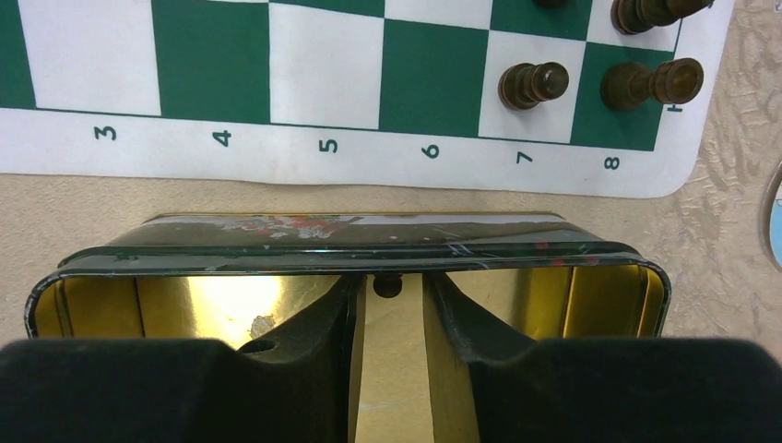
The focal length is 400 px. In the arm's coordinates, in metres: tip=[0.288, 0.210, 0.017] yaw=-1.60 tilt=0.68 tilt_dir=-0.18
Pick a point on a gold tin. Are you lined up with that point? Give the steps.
Gold tin: pixel (369, 245)
Going straight down, the gripper lands at: (394, 268)
Gap right in the image: about -0.011 m
Gap up in the image: about 0.019 m
Image right, in the arm's axes = (cos(yaw), sin(yaw)) = (cos(-1.60), sin(-1.60)) = (-0.029, -1.000)
Image up, in the arm's axes = (-sin(yaw), cos(yaw)) = (1.000, -0.029)
Move = gap right * image right + gap up * image up = -0.011 * (-0.029, -1.000) + 0.019 * (1.000, -0.029) = (0.019, 0.010) m
Goal = tip + move = (0.288, 0.210) + (0.019, 0.010) = (0.307, 0.220) m
Length of the move = sqrt(0.019^2 + 0.010^2) = 0.021 m
Lined up (within 0.02 m)? 0.021 >= 0.02, so no
